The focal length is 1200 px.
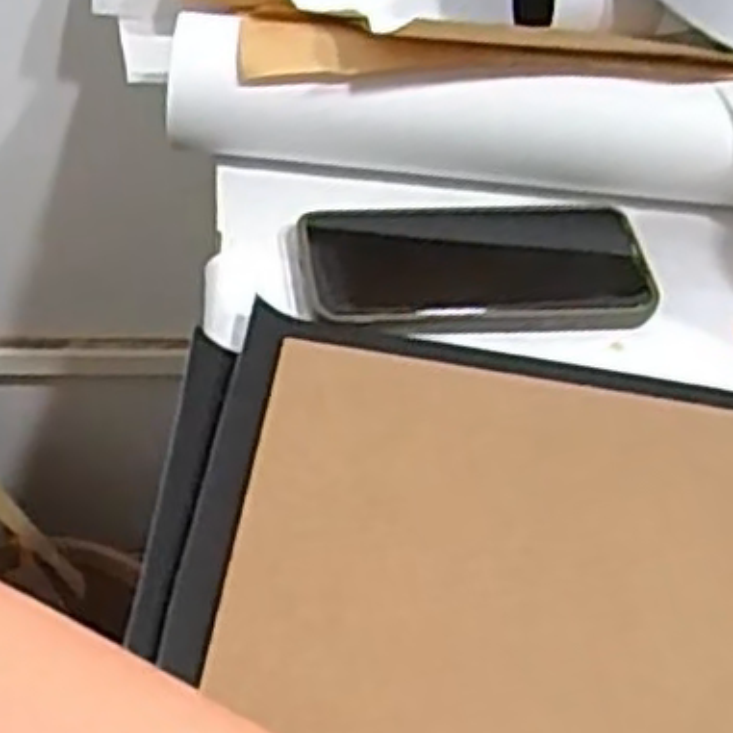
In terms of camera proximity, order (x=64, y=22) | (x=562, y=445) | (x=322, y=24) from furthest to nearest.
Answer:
(x=64, y=22), (x=322, y=24), (x=562, y=445)

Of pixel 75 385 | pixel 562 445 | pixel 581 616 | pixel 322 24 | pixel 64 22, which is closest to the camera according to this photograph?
pixel 581 616

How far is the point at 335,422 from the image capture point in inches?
19.62

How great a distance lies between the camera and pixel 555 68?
59.1 cm

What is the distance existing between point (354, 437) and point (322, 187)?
185 mm

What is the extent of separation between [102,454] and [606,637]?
631 millimetres

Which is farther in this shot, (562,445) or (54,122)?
(54,122)

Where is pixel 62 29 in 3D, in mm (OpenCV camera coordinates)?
(-197, -217, 779)

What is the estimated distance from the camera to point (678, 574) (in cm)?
46.4

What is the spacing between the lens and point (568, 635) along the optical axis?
443 millimetres

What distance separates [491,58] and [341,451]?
212mm

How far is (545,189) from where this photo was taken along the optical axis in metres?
0.630

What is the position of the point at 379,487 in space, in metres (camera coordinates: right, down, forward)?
(0.005, 0.048, 0.479)

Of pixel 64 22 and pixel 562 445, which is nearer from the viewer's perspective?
pixel 562 445

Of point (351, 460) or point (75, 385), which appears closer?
point (351, 460)

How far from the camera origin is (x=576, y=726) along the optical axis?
418 millimetres

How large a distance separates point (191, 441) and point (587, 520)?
16.1 cm

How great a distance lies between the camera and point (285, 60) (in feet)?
1.940

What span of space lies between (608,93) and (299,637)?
0.317 m

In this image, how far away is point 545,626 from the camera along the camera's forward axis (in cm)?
44.6

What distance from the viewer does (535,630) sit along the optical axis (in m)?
0.444

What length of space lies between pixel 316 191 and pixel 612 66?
0.152 meters

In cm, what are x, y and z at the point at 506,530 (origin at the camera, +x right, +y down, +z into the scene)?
(5.4, 6.4, 47.2)
